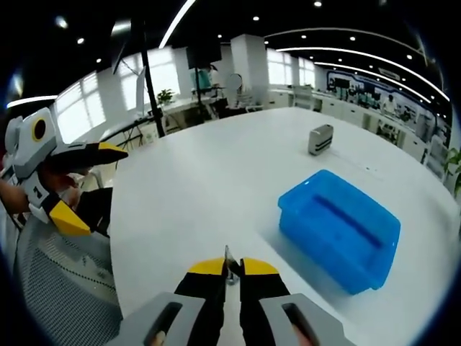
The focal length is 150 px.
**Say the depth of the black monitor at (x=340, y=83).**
321.6 centimeters

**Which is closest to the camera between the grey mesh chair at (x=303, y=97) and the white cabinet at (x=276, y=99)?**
the grey mesh chair

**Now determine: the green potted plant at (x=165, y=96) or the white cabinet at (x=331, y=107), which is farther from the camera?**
the green potted plant

